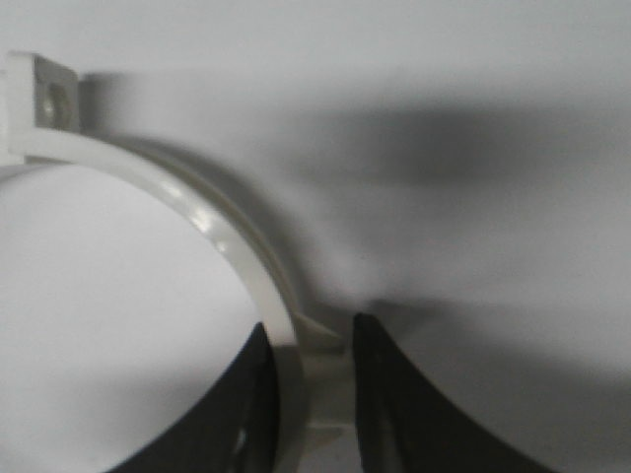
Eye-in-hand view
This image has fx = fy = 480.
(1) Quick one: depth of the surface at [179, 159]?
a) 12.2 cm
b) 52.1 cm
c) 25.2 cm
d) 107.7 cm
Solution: a
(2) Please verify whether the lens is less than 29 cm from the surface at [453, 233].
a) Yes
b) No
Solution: a
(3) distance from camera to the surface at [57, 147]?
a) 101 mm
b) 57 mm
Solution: a
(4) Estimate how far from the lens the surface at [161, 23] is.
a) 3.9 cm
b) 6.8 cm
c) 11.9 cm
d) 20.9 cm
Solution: c
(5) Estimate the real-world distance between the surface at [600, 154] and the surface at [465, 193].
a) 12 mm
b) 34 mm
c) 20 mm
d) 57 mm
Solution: b
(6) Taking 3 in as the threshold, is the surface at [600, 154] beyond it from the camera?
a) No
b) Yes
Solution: b
